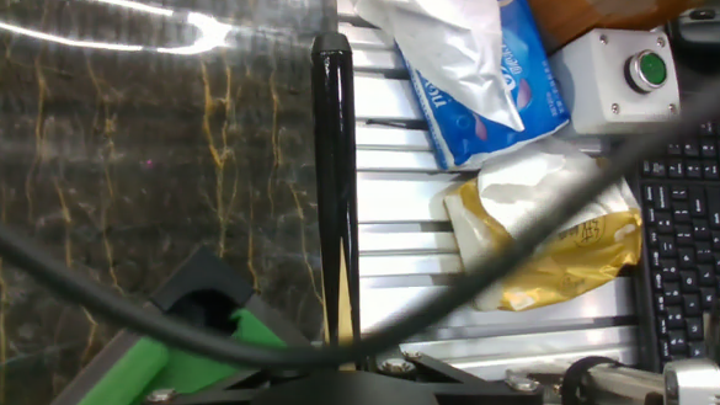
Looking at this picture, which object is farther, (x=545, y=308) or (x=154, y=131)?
(x=545, y=308)

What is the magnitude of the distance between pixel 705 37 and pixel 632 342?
0.291 meters

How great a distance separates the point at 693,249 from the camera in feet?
1.535

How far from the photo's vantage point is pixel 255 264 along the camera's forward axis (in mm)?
372

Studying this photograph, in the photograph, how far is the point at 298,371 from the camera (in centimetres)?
14.4

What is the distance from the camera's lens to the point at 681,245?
46.3 centimetres

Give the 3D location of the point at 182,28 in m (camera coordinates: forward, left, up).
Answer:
(0.379, 0.121, 0.119)

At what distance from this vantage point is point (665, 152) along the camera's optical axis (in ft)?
1.556

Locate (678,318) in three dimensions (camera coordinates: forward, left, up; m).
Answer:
(0.448, -0.253, -0.092)

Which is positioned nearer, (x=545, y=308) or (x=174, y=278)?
(x=174, y=278)

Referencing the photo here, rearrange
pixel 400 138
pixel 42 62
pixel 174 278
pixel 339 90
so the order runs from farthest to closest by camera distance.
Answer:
pixel 400 138, pixel 42 62, pixel 174 278, pixel 339 90

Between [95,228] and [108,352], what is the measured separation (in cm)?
9.9

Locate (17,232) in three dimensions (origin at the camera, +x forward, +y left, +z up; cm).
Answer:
(33.1, 20.4, -1.8)

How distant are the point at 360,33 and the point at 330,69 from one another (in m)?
0.286

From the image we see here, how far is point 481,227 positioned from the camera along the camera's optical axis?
1.283ft

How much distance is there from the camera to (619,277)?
18.30 inches

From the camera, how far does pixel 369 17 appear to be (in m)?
0.423

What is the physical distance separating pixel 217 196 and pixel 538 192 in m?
0.226

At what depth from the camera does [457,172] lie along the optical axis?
0.431m

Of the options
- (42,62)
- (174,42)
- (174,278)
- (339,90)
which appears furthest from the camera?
(174,42)

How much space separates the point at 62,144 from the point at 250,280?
0.474 feet

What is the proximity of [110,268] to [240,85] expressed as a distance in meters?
0.148

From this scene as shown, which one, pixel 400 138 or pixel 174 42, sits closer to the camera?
pixel 174 42
